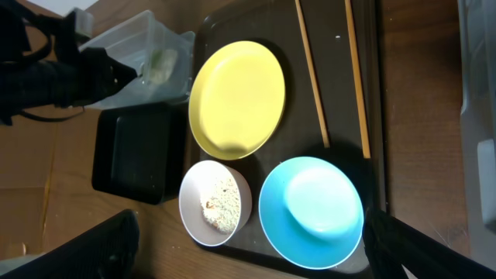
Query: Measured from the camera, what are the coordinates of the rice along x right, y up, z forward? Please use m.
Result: (-0.040, -0.090, 0.388)
